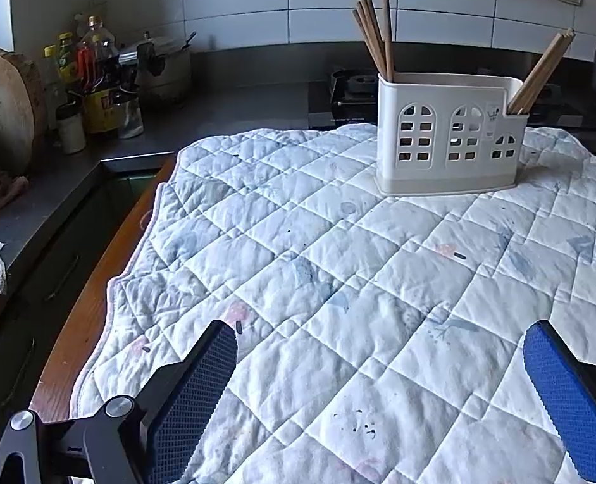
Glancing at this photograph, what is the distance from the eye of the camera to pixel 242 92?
1.060 metres

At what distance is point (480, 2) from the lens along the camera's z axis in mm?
962

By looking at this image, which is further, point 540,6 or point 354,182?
point 540,6

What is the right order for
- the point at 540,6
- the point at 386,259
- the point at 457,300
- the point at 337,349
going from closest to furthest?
1. the point at 337,349
2. the point at 457,300
3. the point at 386,259
4. the point at 540,6

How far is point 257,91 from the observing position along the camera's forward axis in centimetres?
104.3

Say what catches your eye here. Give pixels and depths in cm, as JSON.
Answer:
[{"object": "dark counter", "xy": [223, 112], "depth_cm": 89.7}, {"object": "quilted cloth", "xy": [375, 313], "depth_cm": 31.5}, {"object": "white utensil holder", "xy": [448, 135], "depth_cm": 42.1}]

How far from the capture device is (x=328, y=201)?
18.58 inches

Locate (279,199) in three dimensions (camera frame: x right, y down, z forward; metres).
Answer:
(-0.024, -0.052, 0.487)

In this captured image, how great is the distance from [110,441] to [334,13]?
47.50 inches

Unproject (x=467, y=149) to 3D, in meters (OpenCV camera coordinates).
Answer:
(0.203, -0.112, 0.432)

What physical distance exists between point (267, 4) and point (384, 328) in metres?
1.065

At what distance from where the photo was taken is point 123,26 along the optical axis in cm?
103.6

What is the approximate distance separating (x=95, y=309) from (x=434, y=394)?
0.322 m

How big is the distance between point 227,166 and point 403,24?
824 millimetres

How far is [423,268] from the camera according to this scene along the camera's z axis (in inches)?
13.96

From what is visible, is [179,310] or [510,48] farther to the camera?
[510,48]

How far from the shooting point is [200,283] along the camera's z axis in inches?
14.56

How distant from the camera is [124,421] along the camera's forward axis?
7.2cm
